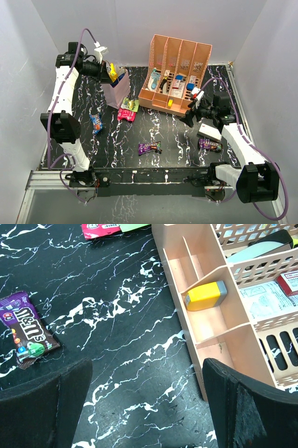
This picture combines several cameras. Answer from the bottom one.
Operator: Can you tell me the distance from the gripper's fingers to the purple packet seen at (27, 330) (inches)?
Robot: 9.0 in
